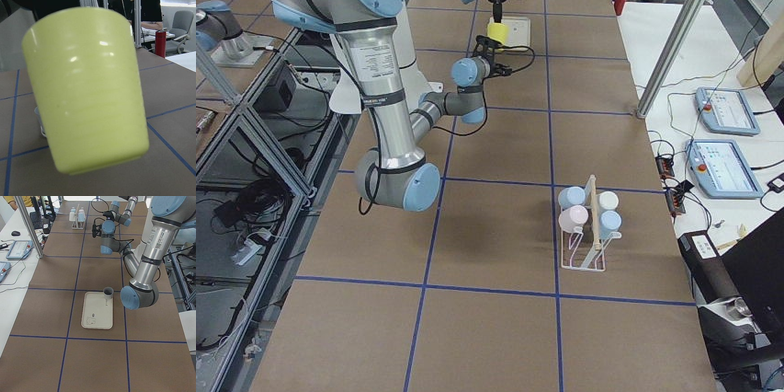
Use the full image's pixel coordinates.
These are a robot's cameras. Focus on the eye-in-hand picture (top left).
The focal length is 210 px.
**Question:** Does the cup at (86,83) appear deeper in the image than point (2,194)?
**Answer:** no

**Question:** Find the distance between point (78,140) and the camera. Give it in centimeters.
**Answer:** 12.9 centimeters

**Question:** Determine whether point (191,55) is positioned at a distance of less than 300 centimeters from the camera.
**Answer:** yes

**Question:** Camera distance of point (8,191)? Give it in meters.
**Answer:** 0.463 meters

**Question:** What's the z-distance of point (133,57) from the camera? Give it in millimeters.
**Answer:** 156 millimeters

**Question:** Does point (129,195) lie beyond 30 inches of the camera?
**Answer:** no

